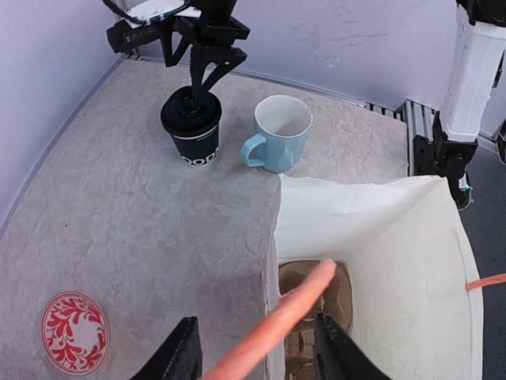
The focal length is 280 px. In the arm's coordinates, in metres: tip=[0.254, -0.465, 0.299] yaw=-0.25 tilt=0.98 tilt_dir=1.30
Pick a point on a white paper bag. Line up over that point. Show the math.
White paper bag: at (398, 233)
Where the gripper would land: (250, 334)
Error right in the image: about 0.123 m
Error up in the image: about 0.069 m
Image right, in the arm's axes = (cos(yaw), sin(yaw)) = (cos(-0.25), sin(-0.25)) = (0.969, -0.247)
Image up, in the arm's axes = (-sin(yaw), cos(yaw)) = (0.247, 0.969)
Move = error right * image right + error up * image up = 0.123 * (0.969, -0.247) + 0.069 * (0.247, 0.969) = (0.136, 0.036) m
New position = tip + move = (0.254, -0.465) + (0.136, 0.036) = (0.390, -0.429) m
Distance to move = sqrt(0.136^2 + 0.036^2) = 0.141 m
Lined up to begin with (within 0.02 m)? 0.141 >= 0.02, so no
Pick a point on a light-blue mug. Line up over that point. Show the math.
Light-blue mug: at (283, 118)
Where the gripper would land: (250, 334)
Error right in the image: about 0.051 m
Error up in the image: about 0.297 m
Image right, in the arm's axes = (cos(yaw), sin(yaw)) = (cos(-0.25), sin(-0.25)) = (0.969, -0.247)
Image up, in the arm's axes = (-sin(yaw), cos(yaw)) = (0.247, 0.969)
Move = error right * image right + error up * image up = 0.051 * (0.969, -0.247) + 0.297 * (0.247, 0.969) = (0.123, 0.275) m
New position = tip + move = (0.254, -0.465) + (0.123, 0.275) = (0.377, -0.190) m
Distance to move = sqrt(0.123^2 + 0.275^2) = 0.301 m
Lined up to begin with (within 0.02 m)? 0.301 >= 0.02, so no
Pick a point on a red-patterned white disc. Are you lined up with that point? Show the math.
Red-patterned white disc: at (74, 330)
Where the gripper would land: (250, 334)
Error right in the image: about -0.258 m
Error up in the image: about -0.019 m
Image right, in the arm's axes = (cos(yaw), sin(yaw)) = (cos(-0.25), sin(-0.25)) = (0.969, -0.247)
Image up, in the arm's axes = (-sin(yaw), cos(yaw)) = (0.247, 0.969)
Move = error right * image right + error up * image up = -0.258 * (0.969, -0.247) + (-0.019) * (0.247, 0.969) = (-0.255, 0.045) m
New position = tip + move = (0.254, -0.465) + (-0.255, 0.045) = (-0.001, -0.420) m
Distance to move = sqrt((-0.255)^2 + 0.045^2) = 0.259 m
Lined up (within 0.02 m)? 0.259 >= 0.02, so no
